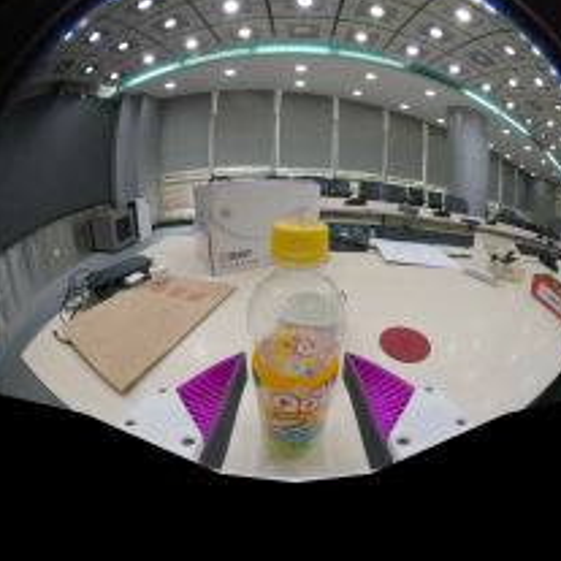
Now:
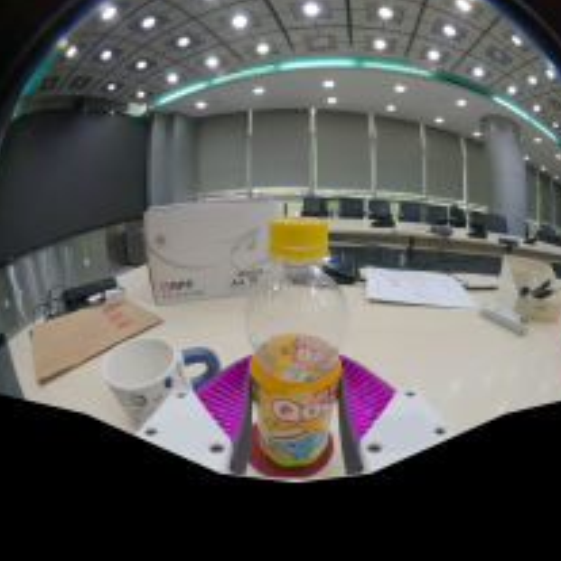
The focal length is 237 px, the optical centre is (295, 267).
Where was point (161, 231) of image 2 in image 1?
[225, 205]
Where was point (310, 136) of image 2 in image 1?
[274, 117]
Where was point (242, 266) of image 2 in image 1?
hidden
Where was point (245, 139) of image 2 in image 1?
[208, 119]
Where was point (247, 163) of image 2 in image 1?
[211, 143]
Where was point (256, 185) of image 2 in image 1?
[218, 165]
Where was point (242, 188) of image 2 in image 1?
[204, 168]
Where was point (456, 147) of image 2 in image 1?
[418, 132]
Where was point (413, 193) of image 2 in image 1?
[372, 173]
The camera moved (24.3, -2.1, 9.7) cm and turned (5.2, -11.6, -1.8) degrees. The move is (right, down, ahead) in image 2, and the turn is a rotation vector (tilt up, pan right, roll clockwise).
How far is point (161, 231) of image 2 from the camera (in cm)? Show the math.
In image 1: (225, 205)
Lens distortion: too large to triangulate
Depth: about 44.8 cm
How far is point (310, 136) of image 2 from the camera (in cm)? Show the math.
In image 1: (274, 117)
Lens distortion: too large to triangulate
Depth: about 460.5 cm
